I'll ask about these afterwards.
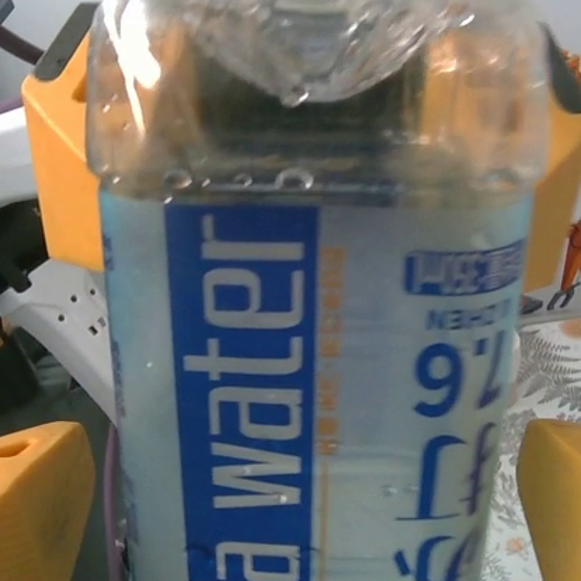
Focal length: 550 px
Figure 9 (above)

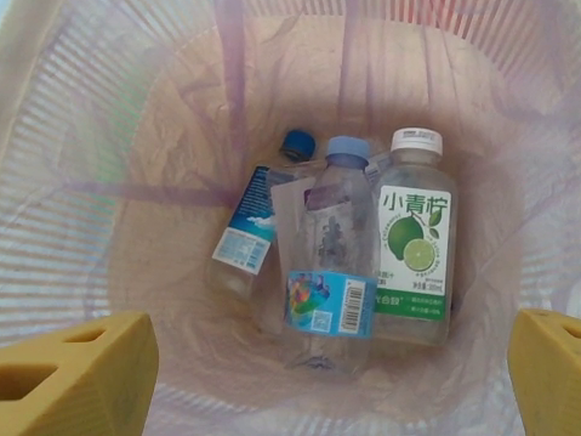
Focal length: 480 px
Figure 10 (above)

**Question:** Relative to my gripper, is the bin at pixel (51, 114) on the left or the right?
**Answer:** Left.

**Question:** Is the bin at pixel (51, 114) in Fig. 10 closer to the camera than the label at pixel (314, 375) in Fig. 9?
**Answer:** No.

